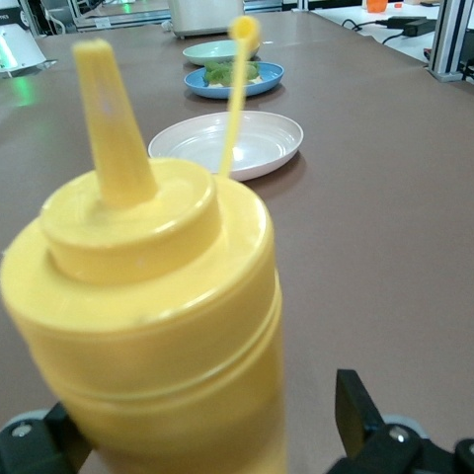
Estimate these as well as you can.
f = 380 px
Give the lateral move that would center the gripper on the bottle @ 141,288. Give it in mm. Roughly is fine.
left: 13
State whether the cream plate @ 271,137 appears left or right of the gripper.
right
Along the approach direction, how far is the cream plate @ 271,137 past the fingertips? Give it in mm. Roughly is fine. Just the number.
379
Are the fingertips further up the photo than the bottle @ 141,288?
no
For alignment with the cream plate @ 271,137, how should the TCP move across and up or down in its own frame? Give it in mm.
right: 40 / up: 155
